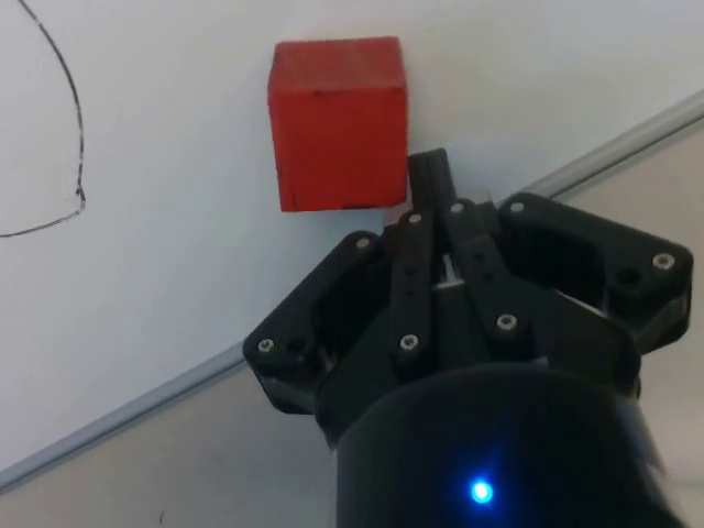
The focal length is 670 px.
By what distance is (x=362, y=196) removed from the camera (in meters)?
0.243

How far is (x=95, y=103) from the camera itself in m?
0.280

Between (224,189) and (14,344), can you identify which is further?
(14,344)

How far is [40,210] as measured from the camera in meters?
0.311

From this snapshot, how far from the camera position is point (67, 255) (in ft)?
1.073

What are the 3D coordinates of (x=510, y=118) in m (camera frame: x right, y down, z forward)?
(0.067, -0.068, 0.288)

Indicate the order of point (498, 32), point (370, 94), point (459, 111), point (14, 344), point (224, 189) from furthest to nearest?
point (14, 344) > point (224, 189) > point (459, 111) > point (498, 32) > point (370, 94)

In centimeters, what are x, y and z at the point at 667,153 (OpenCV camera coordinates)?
(14.0, -5.5, 30.3)

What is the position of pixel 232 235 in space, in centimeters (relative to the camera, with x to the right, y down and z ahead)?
(-5.9, -1.9, 32.3)

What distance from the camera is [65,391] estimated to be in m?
0.385

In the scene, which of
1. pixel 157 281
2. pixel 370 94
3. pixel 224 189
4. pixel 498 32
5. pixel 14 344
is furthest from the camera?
pixel 14 344

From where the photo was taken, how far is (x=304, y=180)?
0.240 metres

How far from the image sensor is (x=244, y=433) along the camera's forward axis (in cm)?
42.2

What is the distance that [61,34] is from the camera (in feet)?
0.860

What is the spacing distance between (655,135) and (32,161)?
273 millimetres

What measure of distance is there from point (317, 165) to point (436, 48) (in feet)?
0.250

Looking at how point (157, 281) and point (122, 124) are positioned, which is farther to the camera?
point (157, 281)

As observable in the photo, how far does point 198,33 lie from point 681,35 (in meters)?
0.191

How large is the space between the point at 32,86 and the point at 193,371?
0.563 feet

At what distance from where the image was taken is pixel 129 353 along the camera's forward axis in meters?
0.369

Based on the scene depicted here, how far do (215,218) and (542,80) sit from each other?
158 millimetres

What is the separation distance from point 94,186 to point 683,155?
26.6cm
